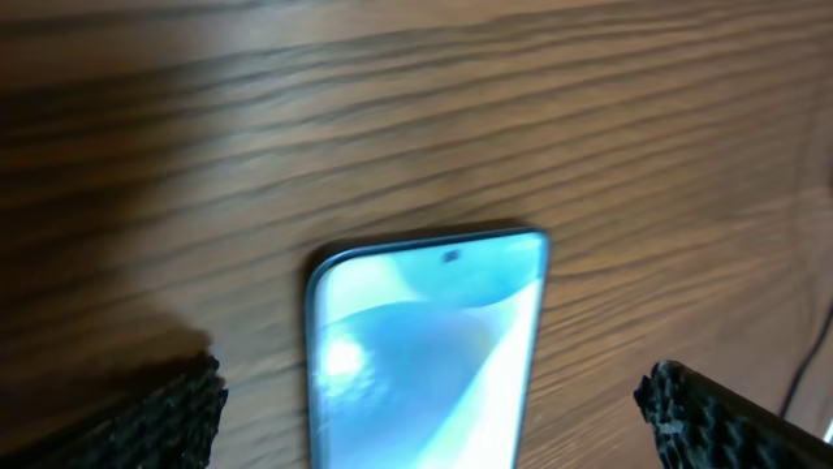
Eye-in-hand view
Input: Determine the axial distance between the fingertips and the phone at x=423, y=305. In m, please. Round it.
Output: 0.02
